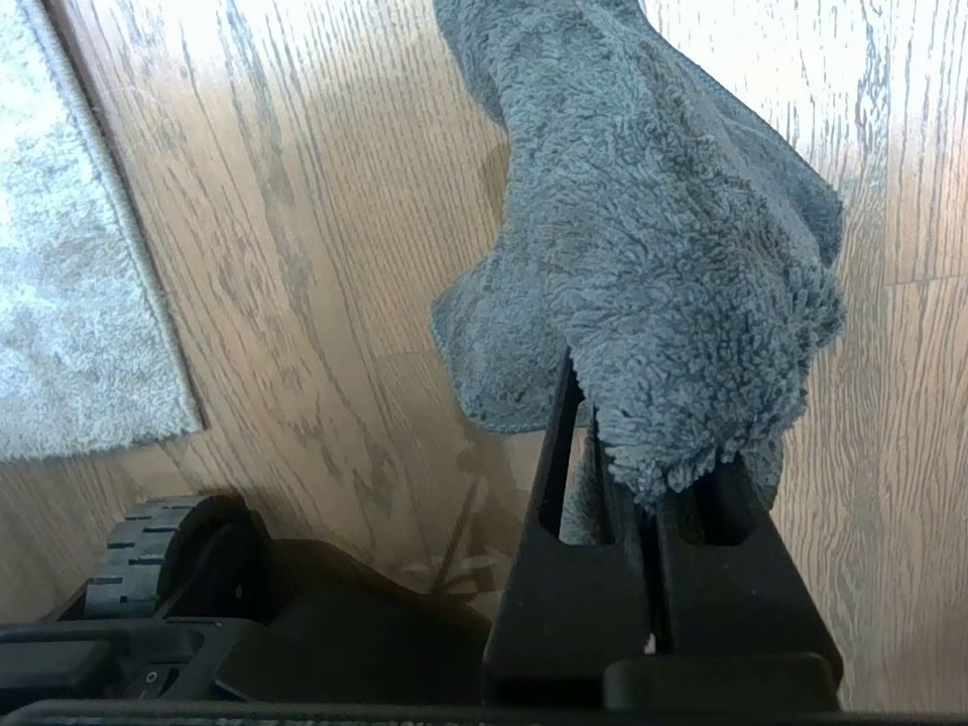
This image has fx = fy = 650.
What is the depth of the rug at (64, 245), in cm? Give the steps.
Actual size ≈ 28.8 cm
Edges: (64, 51), (64, 456)
Size in the image = 456 - 51 = 405 px
Distance from the camera = focal length · actual size / size in the image = 650 · 28.8 / 405 = 46.2 cm
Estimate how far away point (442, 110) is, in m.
0.425
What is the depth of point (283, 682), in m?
0.381
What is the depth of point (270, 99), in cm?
42.4
